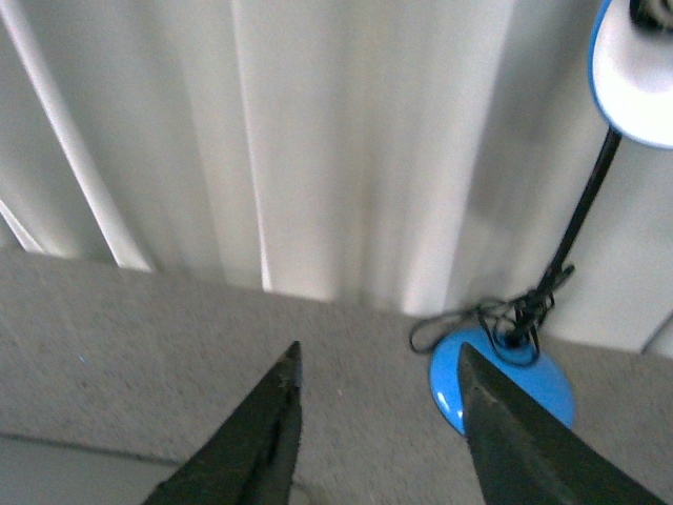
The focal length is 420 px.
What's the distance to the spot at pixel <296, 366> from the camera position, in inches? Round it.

Seen from the camera, the spot at pixel <296, 366> lies at a depth of 3 inches.

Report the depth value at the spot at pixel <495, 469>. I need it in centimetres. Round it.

Relative to the camera, the spot at pixel <495, 469> sits at a depth of 8 centimetres.

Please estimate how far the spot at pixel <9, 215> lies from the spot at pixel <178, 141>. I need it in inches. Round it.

The spot at pixel <9, 215> and the spot at pixel <178, 141> sit about 10 inches from each other.

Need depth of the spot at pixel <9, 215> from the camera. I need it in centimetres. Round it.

The depth of the spot at pixel <9, 215> is 50 centimetres.

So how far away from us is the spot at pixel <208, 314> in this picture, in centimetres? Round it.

From the viewpoint of this photo, the spot at pixel <208, 314> is 48 centimetres away.

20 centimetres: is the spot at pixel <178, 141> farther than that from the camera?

Yep.

